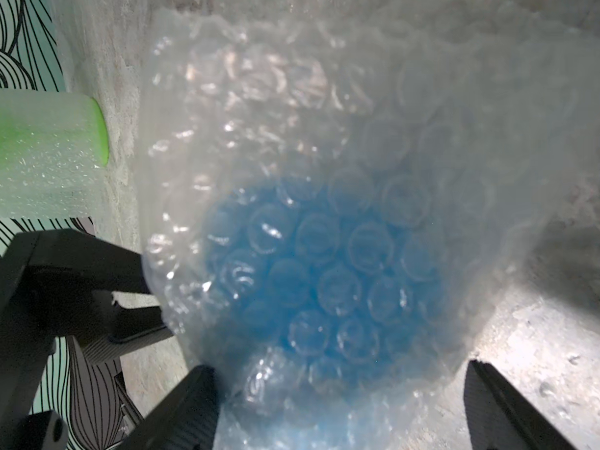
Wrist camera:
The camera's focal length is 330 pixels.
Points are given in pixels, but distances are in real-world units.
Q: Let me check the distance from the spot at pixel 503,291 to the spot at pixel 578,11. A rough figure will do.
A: 8cm
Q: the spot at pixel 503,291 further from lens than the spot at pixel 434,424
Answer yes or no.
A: No
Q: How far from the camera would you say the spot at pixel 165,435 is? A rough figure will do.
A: 8cm
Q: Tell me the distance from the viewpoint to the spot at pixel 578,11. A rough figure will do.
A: 8cm
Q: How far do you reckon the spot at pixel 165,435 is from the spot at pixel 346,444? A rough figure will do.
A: 5cm
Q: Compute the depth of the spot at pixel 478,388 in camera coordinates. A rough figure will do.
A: 9cm
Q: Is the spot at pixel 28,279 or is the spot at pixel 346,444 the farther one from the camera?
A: The spot at pixel 28,279
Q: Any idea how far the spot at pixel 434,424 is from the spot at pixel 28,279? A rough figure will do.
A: 18cm
